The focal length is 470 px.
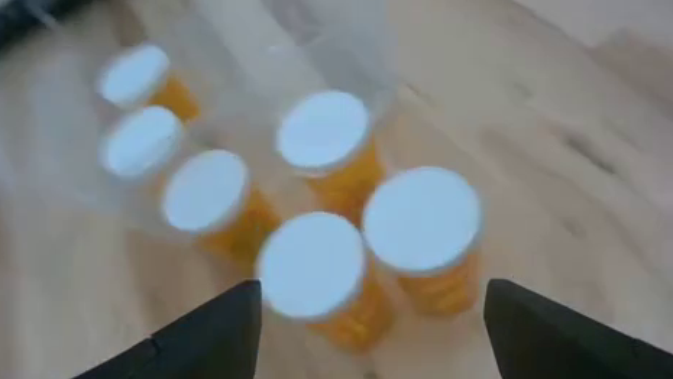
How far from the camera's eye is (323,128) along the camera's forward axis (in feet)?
0.721

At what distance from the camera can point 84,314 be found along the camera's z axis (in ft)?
0.951

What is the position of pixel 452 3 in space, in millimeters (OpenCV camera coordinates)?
(81, -130, 337)

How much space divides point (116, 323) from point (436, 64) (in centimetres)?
25.9

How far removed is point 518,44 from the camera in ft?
0.979

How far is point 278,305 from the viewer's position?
0.179 m

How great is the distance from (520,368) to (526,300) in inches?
0.51

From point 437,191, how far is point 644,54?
0.173 meters

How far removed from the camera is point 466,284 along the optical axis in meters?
0.207

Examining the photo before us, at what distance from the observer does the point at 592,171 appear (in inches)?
9.43

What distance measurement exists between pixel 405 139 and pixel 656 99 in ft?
0.435

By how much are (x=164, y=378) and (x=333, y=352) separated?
18.0cm

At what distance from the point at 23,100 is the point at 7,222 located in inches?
5.83

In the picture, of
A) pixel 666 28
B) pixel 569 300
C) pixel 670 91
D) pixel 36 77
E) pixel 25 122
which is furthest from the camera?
pixel 36 77

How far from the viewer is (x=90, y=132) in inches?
15.31

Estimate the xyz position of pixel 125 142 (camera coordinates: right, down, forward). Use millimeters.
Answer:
(-114, -25, 253)

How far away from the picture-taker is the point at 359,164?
0.218 meters

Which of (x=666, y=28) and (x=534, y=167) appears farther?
(x=666, y=28)

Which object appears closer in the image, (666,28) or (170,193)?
(170,193)

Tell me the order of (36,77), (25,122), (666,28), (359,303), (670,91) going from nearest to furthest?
(359,303) < (670,91) < (666,28) < (25,122) < (36,77)

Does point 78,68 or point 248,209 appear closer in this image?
point 248,209

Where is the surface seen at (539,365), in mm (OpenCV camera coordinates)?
(36, 31, 81)

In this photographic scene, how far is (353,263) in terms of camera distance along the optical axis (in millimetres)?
178
